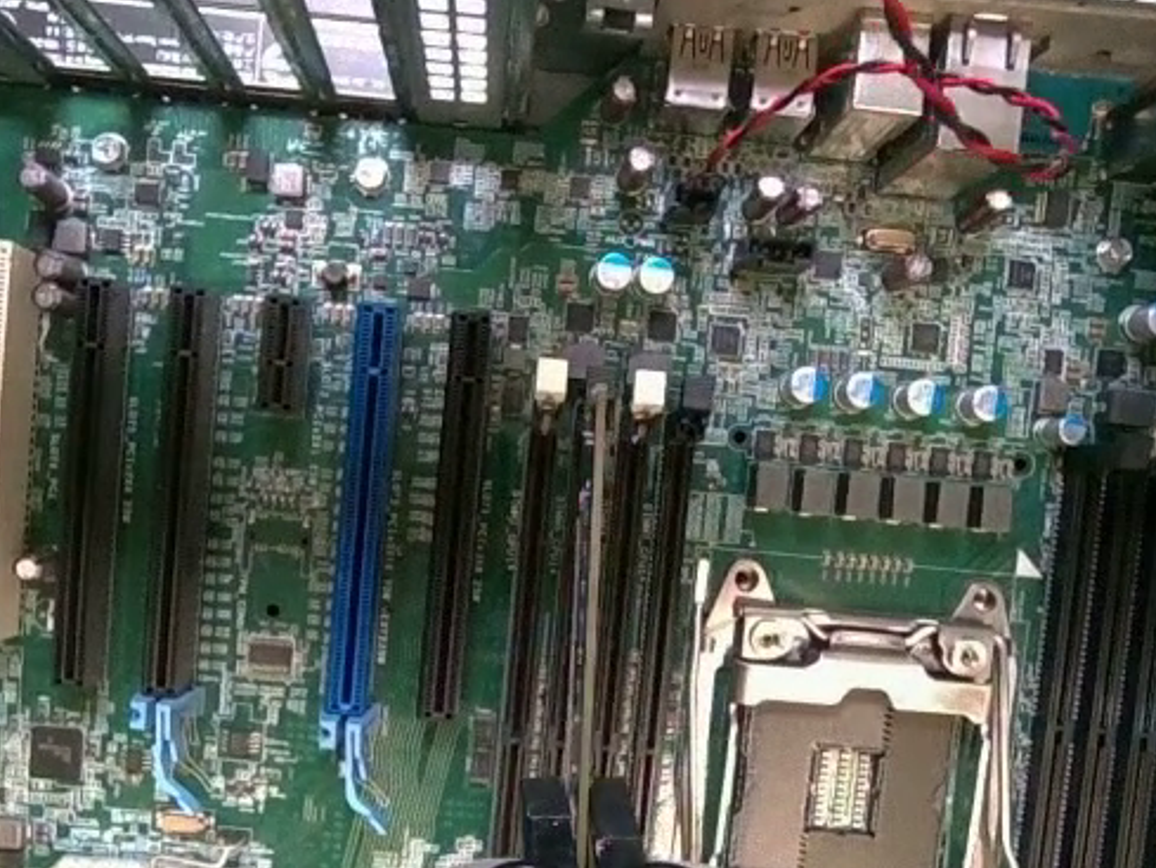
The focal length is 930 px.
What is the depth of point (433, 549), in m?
0.20
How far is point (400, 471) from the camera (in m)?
0.21
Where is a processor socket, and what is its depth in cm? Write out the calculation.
Position in the image: (856, 755)
Endpoints: (699, 732), (992, 754)
Apparent size = √((992 − 699)² + (754 − 732)²) = 294 px
Real size ≈ 6.7 cm
Distance from the camera = focal length × real size / apparent size = 930 × 6.7 / 294 = 21.2 cm
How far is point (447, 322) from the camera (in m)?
0.21
